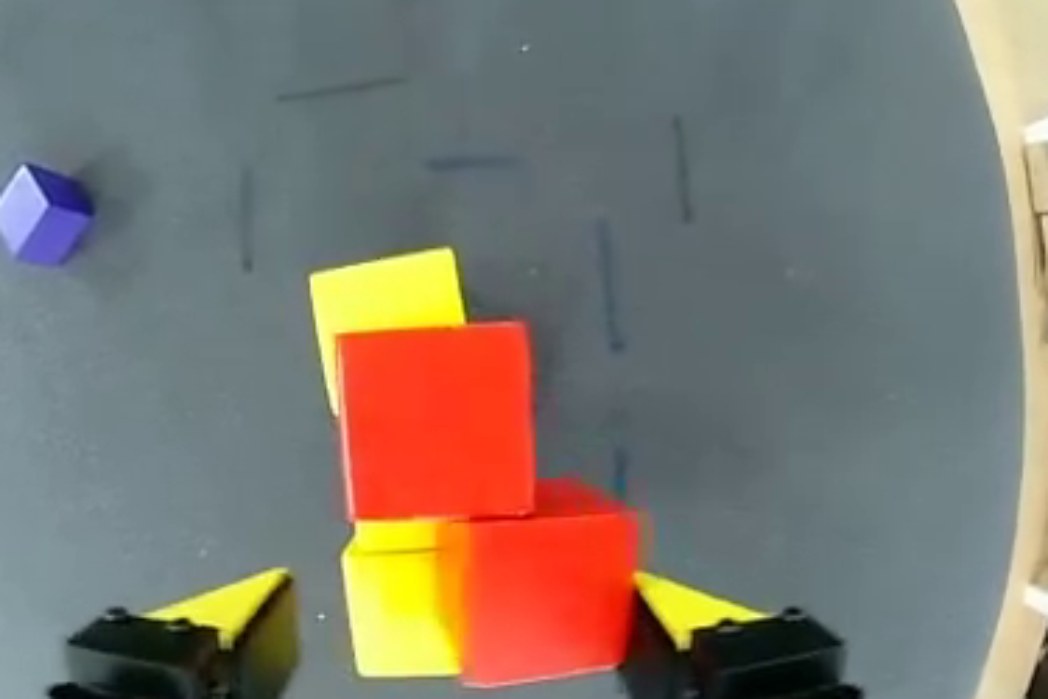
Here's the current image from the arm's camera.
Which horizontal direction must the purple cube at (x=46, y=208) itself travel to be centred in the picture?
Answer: right
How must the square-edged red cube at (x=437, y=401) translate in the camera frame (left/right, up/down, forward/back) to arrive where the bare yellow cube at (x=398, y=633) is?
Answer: left 11 mm / down 53 mm / forward 30 mm
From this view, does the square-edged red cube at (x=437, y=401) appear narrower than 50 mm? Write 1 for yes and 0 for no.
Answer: 1
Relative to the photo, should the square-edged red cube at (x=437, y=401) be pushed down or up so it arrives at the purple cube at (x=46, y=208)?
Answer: up
